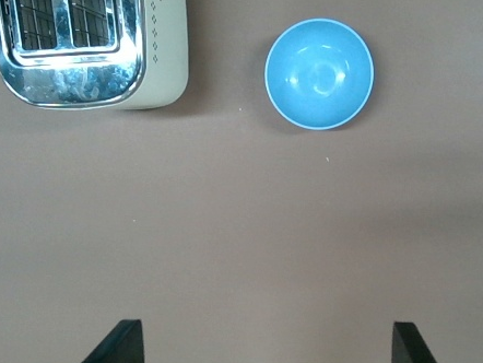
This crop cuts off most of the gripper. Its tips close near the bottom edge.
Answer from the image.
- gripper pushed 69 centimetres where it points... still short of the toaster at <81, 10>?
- no
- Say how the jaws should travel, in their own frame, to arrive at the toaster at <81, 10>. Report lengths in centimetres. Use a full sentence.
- In gripper coordinates, the offset from the fingertips to the toaster at <81, 10> is 20.6 centimetres left, 21.8 centimetres up and 28.1 centimetres forward.
